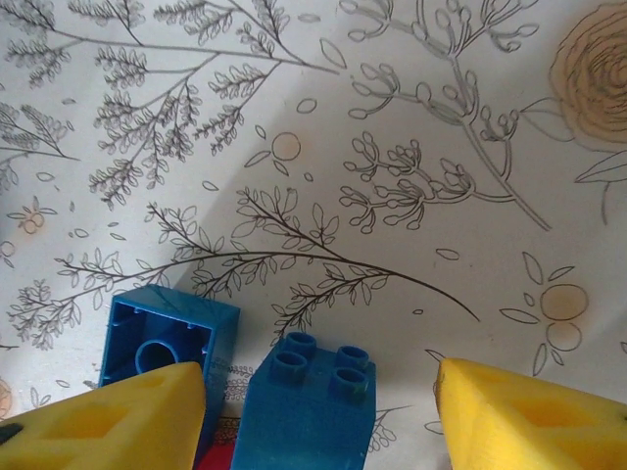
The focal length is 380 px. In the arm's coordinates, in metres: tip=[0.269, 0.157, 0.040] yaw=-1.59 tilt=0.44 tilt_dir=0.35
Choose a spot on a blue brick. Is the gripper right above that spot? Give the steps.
Blue brick: at (309, 416)
Where the gripper would land: (322, 376)
Error right in the image ~ -0.003 m
Error up in the image ~ -0.008 m
Image right, in the arm's axes = (cos(yaw), sin(yaw)) = (cos(-1.59), sin(-1.59)) = (-0.019, -1.000)
Image up, in the arm's axes = (-sin(yaw), cos(yaw)) = (1.000, -0.019)
Move = error right * image right + error up * image up = -0.003 * (-0.019, -1.000) + (-0.008) * (1.000, -0.019) = (-0.008, 0.003) m
Target = tip + move = (0.269, 0.157) + (-0.008, 0.003) = (0.261, 0.160) m
Distance to move = sqrt((-0.008)**2 + 0.003**2) = 0.009 m
Lined up (within 0.02 m)? 0.009 < 0.02, so yes
